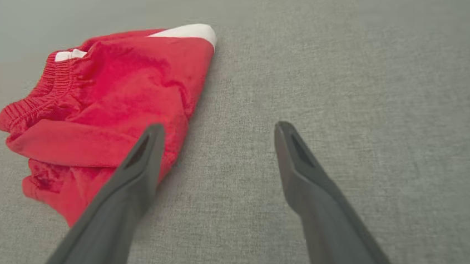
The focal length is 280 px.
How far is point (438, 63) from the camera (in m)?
0.16
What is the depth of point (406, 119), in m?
0.14
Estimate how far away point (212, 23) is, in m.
0.28
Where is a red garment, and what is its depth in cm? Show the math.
Pixel: (121, 87)
Endpoints: (27, 157), (208, 64)
Size in pixels = sqrt((208 - 27)^2 + (157 - 64)^2) = 203 px
Real size: about 14.8 cm
Depth = focal length * real size / size in pixels = 280 * 14.8 / 203 = 20.4 cm
